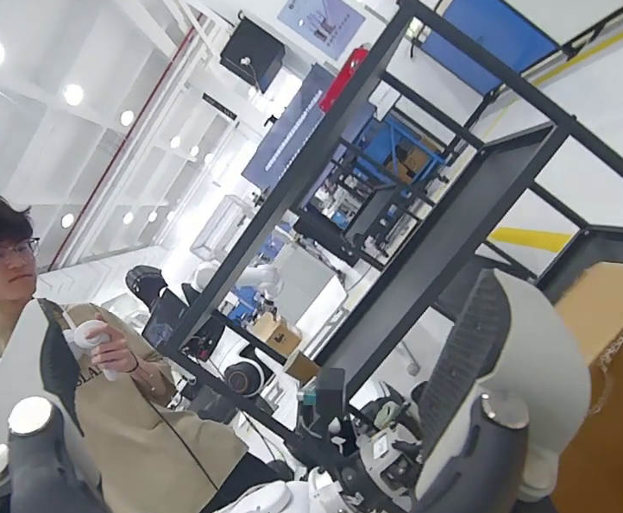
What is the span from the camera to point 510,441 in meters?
0.073

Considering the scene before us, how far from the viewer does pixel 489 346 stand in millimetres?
87

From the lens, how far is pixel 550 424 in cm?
8.1

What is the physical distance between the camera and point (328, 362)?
1067 mm

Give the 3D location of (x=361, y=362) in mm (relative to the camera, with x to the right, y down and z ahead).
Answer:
(96, 216, 844)

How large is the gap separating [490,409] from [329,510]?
1.405 feet

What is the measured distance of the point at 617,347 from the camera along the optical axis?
329 mm

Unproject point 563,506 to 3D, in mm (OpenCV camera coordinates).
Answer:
(208, 208, 351)

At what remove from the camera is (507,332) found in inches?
3.33

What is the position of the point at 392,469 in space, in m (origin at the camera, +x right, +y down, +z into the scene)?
(0.081, 0.218, 0.430)

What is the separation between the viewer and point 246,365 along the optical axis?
1.477 meters

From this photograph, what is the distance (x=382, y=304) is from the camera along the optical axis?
0.972 meters

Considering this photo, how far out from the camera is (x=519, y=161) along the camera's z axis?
77.3cm
